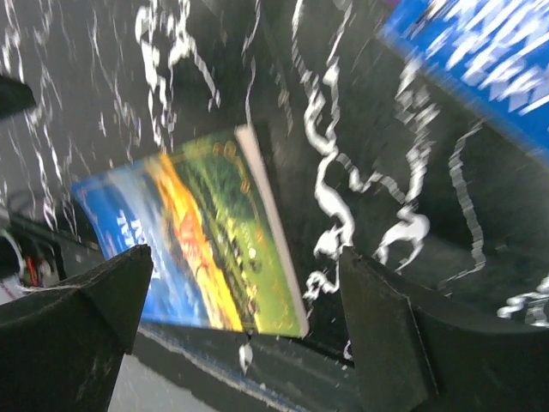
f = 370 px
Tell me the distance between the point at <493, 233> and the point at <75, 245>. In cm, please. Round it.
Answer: 40 centimeters
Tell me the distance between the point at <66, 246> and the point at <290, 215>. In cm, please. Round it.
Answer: 32 centimeters
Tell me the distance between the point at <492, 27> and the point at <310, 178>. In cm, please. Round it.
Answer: 12 centimeters
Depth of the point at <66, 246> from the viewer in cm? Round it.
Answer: 43 centimeters
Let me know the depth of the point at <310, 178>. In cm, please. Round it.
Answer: 22 centimeters
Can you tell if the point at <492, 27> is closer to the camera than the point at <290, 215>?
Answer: Yes
